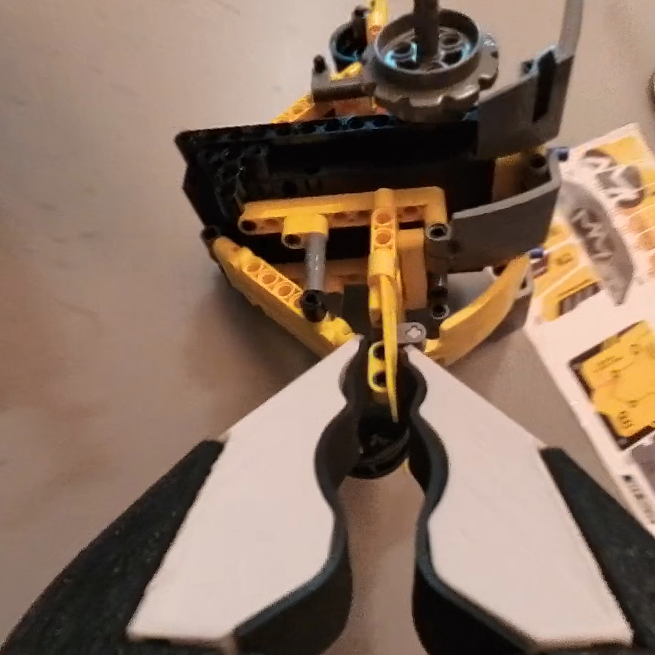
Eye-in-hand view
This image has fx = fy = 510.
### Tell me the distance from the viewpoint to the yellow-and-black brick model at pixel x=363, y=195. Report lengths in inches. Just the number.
6.7

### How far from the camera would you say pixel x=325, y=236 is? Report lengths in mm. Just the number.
169

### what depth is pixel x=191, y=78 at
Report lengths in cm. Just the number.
27.5

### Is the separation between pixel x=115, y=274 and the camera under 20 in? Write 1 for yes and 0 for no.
1

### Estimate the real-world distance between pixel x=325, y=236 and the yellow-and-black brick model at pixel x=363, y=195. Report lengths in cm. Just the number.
1.8

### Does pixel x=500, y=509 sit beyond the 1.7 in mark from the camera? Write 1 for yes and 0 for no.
1

